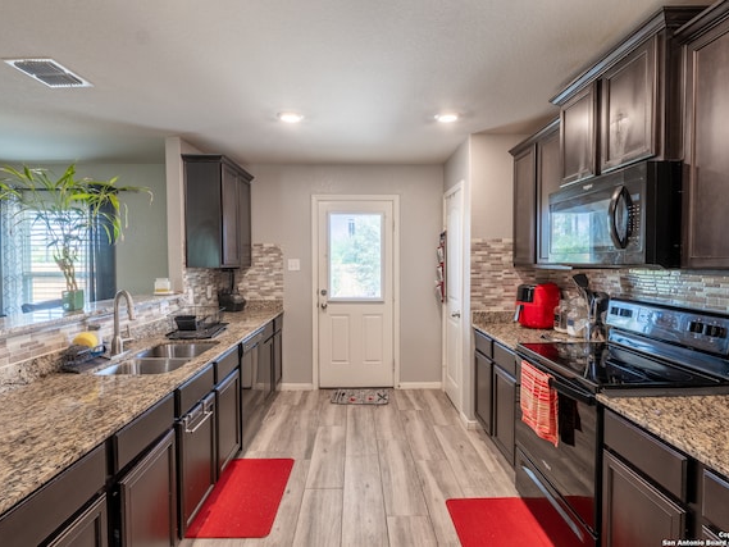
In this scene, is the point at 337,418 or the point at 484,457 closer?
the point at 484,457

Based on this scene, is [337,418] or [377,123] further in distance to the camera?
[337,418]

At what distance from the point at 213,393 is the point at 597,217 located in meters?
2.18

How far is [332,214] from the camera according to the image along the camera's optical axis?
410 centimetres

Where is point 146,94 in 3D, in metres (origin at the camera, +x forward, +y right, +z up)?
(2.31, -1.29, 1.06)

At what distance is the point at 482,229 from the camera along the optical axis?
10.3 ft

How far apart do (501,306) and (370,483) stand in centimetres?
165

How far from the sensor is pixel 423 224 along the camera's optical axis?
13.4ft

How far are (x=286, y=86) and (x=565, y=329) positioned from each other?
7.83ft

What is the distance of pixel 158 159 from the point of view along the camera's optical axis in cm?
393

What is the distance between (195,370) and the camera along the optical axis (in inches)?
75.3

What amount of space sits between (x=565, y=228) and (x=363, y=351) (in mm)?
2525

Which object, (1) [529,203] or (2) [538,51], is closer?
(2) [538,51]

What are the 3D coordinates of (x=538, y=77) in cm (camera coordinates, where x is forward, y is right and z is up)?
(215, 96, 107)

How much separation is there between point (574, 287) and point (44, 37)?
3.39 m

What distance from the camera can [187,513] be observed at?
1.86 meters

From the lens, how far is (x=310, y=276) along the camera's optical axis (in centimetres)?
410

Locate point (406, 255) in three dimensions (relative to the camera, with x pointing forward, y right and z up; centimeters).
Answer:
(410, 44, 19)

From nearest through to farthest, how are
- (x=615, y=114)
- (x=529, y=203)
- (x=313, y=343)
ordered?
(x=615, y=114)
(x=529, y=203)
(x=313, y=343)

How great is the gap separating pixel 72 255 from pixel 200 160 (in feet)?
4.38

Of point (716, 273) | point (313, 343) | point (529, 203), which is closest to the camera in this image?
point (716, 273)

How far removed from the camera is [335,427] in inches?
127

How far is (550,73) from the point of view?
2.10 meters
